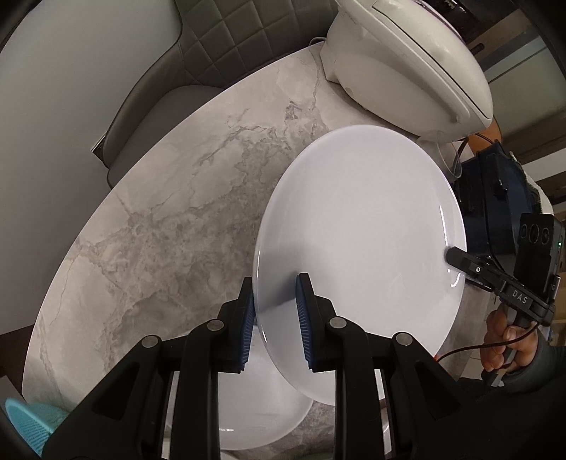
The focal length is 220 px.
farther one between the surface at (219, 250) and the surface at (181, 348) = surface at (219, 250)
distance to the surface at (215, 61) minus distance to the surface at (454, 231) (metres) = 0.319
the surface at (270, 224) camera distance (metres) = 0.125
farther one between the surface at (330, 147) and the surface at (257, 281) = surface at (330, 147)
